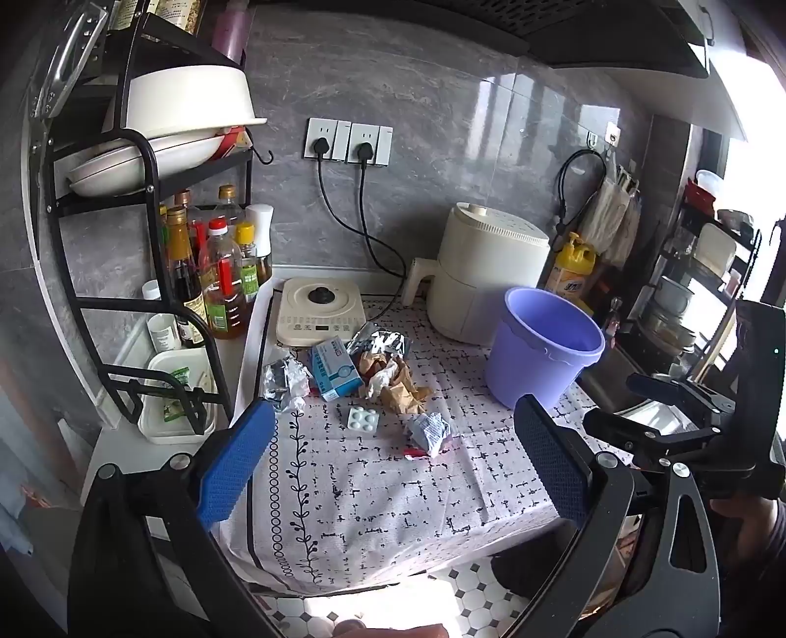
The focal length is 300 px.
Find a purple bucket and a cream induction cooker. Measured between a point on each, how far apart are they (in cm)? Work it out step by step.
Purple bucket: at (544, 339), depth ≈ 38.0 cm
Cream induction cooker: at (318, 311), depth ≈ 58.5 cm
Offset in the image plane ≈ 35.9 cm
Depth offset = 58.5 − 38.0 = 20.5 cm
Distance = √(offset in the image plane² + depth offset²) = √(35.9² + 20.5²) = 41.3 cm
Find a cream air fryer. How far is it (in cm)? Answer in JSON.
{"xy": [492, 251], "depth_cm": 50.6}
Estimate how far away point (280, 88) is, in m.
0.445
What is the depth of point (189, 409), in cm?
27.2
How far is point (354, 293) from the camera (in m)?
0.665
